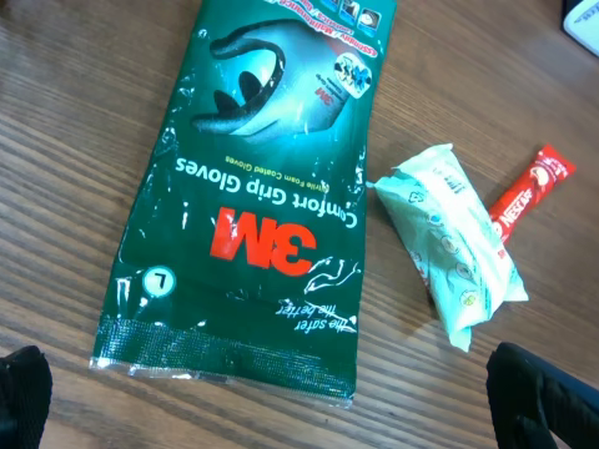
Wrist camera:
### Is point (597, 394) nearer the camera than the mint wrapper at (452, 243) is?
Yes.

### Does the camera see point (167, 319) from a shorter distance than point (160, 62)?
Yes.

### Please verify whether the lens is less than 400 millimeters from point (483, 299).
Yes.

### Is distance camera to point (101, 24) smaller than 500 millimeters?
Yes.

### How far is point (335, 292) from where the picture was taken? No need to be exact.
234 millimeters.

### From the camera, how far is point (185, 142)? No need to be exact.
222 millimeters.

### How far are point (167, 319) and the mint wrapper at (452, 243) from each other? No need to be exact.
169 millimeters.

